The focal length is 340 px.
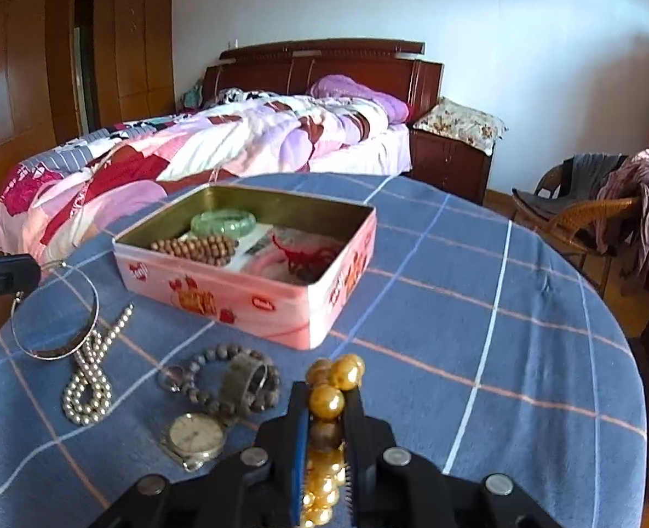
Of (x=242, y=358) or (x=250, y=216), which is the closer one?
(x=242, y=358)

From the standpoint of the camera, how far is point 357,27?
203.8 centimetres

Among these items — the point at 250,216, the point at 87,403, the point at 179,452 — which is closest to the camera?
the point at 179,452

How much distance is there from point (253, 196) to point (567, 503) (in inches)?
14.45

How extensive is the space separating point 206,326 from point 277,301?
0.067 meters

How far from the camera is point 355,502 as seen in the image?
0.061 meters

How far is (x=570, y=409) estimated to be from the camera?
0.507 ft

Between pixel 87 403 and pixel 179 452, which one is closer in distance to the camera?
pixel 179 452

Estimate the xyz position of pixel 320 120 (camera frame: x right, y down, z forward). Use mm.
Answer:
(-13, -536, 1177)

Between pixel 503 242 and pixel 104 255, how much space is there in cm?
43.5

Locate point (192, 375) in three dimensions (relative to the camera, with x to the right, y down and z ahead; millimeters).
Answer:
(-81, 66, 186)

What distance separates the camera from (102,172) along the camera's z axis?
2.550 ft

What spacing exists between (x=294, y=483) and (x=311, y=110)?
4.366 feet

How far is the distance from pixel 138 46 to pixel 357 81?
2.266m

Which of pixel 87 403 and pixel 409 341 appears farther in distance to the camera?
pixel 409 341

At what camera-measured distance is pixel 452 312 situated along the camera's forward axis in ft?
0.806

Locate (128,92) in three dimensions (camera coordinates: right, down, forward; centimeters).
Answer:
(-186.8, -174.7, 256.8)

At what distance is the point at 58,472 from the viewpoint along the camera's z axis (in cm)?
11.0

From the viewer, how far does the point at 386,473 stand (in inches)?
2.67

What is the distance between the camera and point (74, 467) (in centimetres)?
11.7

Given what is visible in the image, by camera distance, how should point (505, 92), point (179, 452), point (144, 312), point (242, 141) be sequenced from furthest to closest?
point (505, 92), point (242, 141), point (144, 312), point (179, 452)

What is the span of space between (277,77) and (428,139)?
1.274 meters

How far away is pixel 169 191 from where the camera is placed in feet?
2.040
